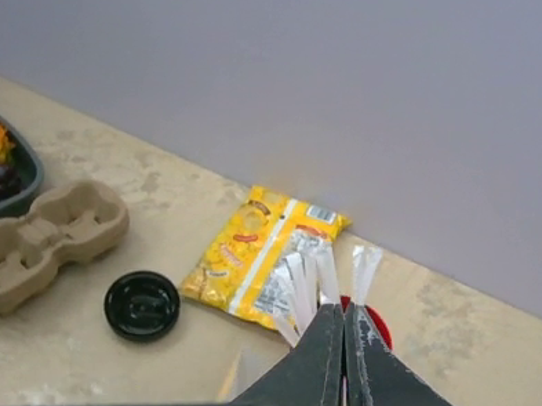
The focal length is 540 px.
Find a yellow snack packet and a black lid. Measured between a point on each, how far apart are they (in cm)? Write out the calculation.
Yellow snack packet: pixel (233, 279), depth ≈ 73.4 cm
Black lid: pixel (141, 304), depth ≈ 68.9 cm
Gap in the image plane ≈ 11.2 cm
Depth gap = 73.4 - 68.9 = 4.5 cm
Distance = sqrt(gap in the image plane^2 + depth gap^2) = sqrt(11.2^2 + 4.5^2) = 12.1 cm
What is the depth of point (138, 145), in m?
0.90
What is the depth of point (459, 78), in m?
0.64
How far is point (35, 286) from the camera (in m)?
0.65
